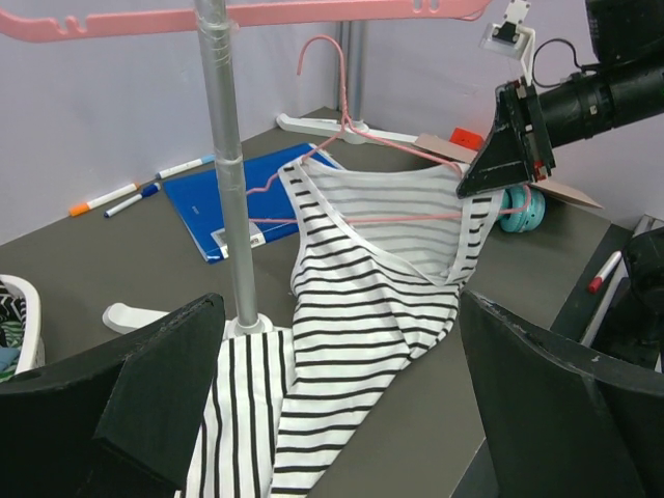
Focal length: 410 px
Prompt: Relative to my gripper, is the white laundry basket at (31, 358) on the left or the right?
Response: left

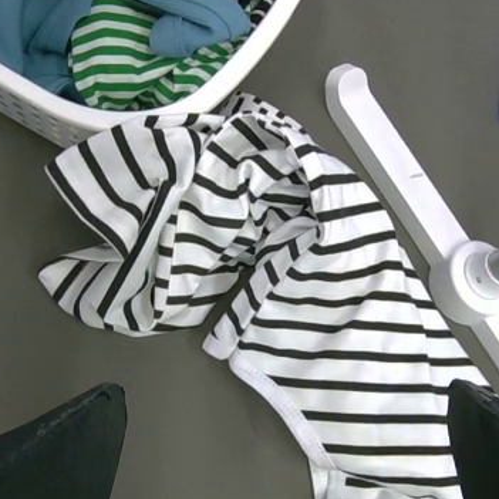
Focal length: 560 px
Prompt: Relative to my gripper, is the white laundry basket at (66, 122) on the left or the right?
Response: left

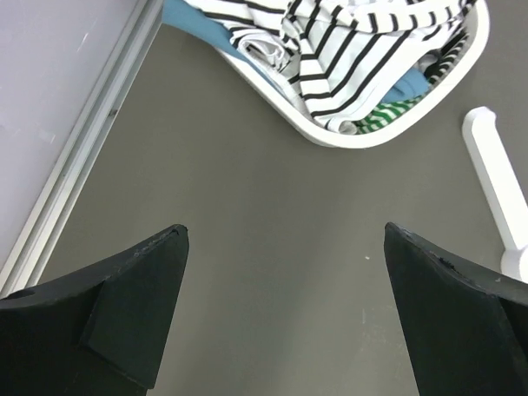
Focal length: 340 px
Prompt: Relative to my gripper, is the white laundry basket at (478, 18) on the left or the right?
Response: right

